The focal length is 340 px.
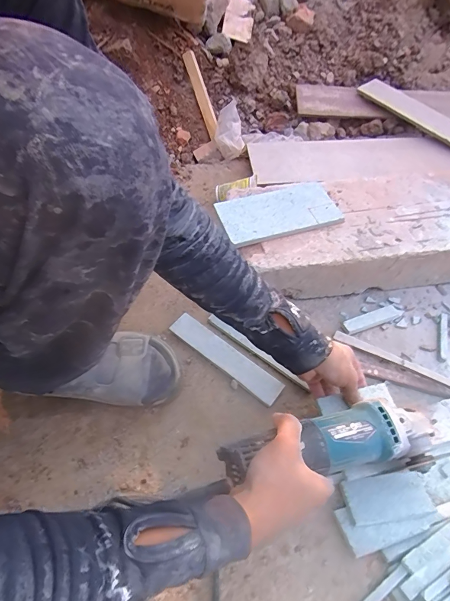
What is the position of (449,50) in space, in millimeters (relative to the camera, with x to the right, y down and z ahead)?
(674, -752, 1041)

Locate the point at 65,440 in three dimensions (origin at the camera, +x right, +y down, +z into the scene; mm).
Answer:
(-218, 191, 465)

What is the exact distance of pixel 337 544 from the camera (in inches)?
16.25

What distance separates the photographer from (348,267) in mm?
545

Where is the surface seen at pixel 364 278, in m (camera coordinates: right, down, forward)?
(0.237, -0.037, 0.587)

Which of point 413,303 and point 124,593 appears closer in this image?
point 124,593

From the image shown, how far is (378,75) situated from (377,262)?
0.747m

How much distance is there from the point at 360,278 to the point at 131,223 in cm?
49.2

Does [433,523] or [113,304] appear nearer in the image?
[113,304]

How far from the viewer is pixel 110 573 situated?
0.215 meters

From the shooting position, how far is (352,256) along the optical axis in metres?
0.542

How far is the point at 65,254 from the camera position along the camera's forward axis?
0.562 feet

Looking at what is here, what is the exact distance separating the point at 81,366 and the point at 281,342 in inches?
8.63

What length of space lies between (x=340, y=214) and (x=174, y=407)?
411 millimetres

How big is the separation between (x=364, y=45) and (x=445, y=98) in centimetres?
28.0

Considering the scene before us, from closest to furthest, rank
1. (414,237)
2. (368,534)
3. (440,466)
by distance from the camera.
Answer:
(368,534) < (440,466) < (414,237)

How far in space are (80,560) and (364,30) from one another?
1.324 meters

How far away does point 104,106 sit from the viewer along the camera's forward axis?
153mm

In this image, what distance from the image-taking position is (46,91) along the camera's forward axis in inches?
5.21

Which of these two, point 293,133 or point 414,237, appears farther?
point 293,133

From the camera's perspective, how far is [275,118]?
36.27 inches

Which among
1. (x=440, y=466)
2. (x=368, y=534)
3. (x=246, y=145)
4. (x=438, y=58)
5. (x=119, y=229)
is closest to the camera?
(x=119, y=229)

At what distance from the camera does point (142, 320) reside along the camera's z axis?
0.588 metres
